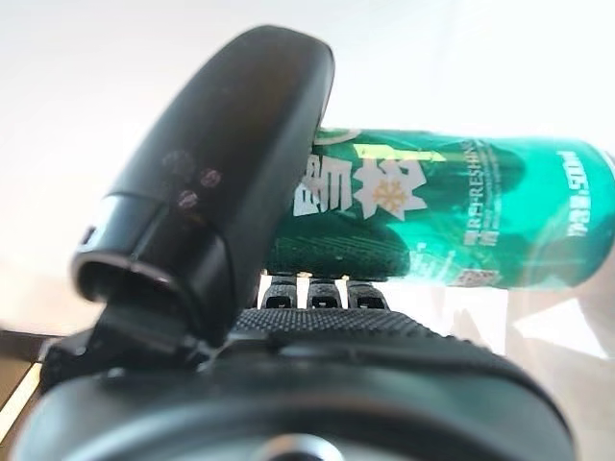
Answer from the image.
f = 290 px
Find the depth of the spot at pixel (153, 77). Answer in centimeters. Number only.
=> 27.1
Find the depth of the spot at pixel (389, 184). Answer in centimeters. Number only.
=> 9.3
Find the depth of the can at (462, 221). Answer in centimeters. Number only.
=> 9.3
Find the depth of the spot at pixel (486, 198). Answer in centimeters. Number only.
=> 9.3
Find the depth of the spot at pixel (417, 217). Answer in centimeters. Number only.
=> 9.4
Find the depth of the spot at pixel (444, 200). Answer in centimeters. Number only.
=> 9.3
